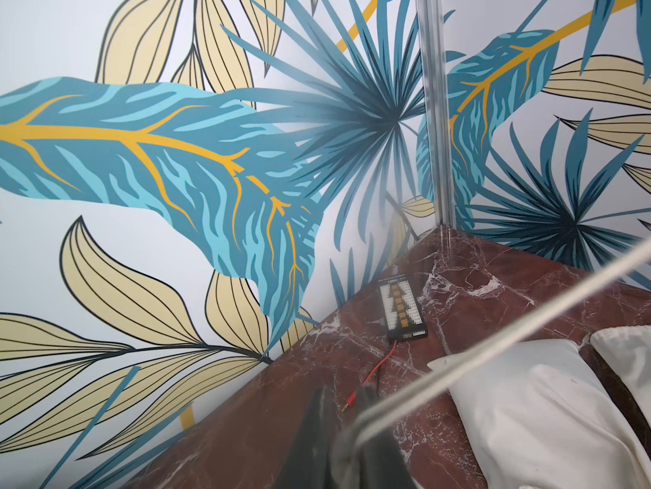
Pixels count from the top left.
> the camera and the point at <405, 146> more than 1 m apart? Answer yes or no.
no
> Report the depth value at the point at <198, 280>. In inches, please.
16.7 in
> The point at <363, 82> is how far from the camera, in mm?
497 mm
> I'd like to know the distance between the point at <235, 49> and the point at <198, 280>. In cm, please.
30.7 cm
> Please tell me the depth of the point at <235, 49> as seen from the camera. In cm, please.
37.4 cm
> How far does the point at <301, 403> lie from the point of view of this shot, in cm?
43.9 cm
